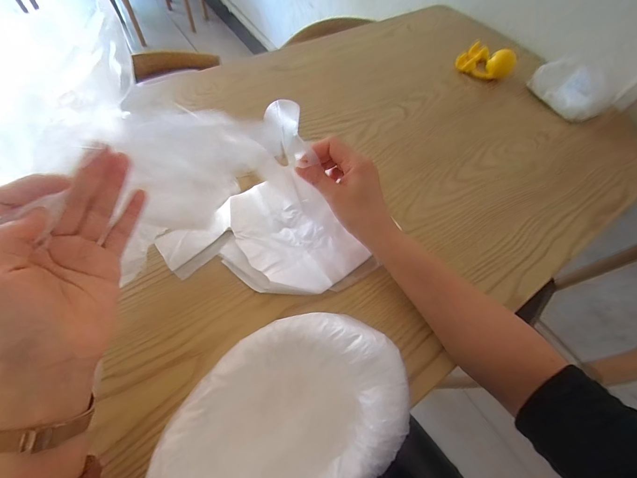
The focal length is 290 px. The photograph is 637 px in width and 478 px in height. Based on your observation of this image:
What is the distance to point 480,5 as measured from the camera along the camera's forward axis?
2.165 ft

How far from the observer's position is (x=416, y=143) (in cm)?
46.2

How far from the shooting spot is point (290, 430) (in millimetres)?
229

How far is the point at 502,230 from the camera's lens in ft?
1.32

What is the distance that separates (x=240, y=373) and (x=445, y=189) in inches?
14.61

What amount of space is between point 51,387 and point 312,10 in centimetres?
134.2

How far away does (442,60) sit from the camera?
58.0cm

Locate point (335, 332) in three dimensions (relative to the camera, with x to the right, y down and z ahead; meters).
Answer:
(0.013, 0.072, 0.223)

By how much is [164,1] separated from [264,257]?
216.4 centimetres

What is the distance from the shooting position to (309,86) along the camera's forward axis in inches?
19.37

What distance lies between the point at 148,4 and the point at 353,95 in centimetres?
198.3

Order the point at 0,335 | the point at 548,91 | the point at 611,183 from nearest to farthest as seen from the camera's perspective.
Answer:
the point at 0,335, the point at 611,183, the point at 548,91

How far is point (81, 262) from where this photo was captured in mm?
209

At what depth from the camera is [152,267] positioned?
12.78 inches

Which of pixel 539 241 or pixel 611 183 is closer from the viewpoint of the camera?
pixel 539 241

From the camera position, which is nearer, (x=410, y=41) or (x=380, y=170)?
(x=380, y=170)

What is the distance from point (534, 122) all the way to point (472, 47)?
0.676 feet

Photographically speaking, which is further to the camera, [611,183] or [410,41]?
[410,41]

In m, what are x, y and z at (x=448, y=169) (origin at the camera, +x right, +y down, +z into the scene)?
(0.199, -0.106, 0.443)

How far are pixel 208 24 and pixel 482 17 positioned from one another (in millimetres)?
1625

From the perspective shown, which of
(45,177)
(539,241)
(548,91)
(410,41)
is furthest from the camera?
(410,41)

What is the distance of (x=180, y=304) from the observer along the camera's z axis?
1.033 ft

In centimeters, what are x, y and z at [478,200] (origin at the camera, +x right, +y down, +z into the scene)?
(23.5, -5.6, 42.4)
